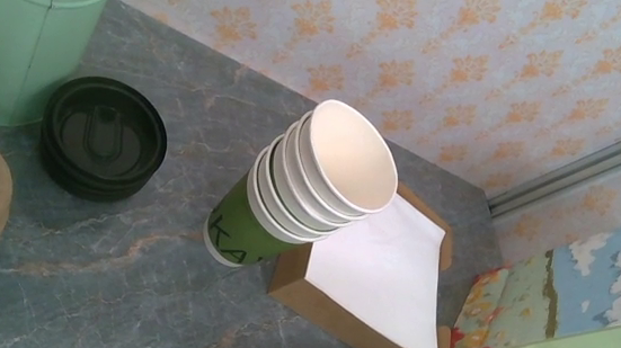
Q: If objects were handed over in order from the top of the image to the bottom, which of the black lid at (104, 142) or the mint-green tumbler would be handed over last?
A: the black lid
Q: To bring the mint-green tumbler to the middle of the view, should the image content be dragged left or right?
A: right
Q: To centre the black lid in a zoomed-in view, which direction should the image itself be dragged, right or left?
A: right
